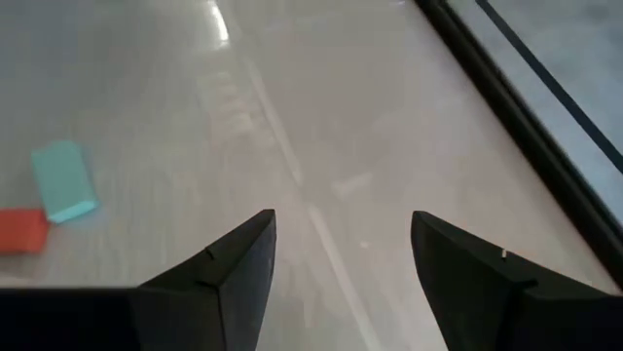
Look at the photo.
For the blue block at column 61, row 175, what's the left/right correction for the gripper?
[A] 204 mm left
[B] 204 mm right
A
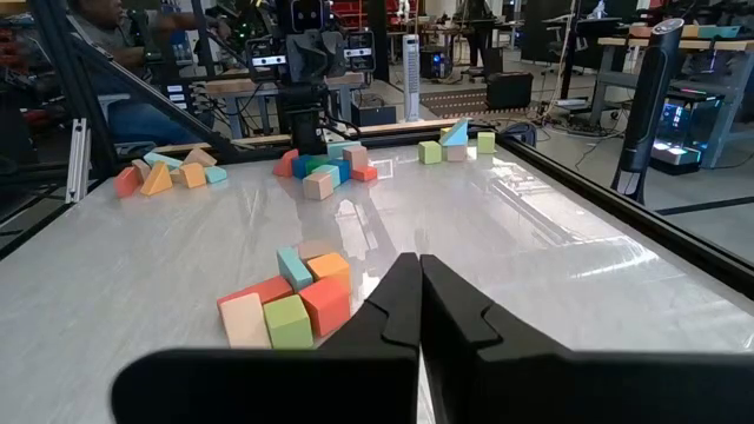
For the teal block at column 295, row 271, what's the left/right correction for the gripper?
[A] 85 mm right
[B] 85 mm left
B
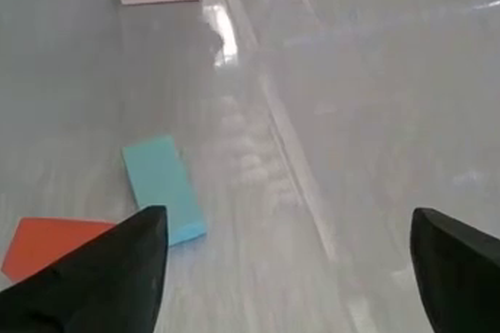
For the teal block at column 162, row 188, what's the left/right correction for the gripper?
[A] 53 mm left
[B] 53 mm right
A
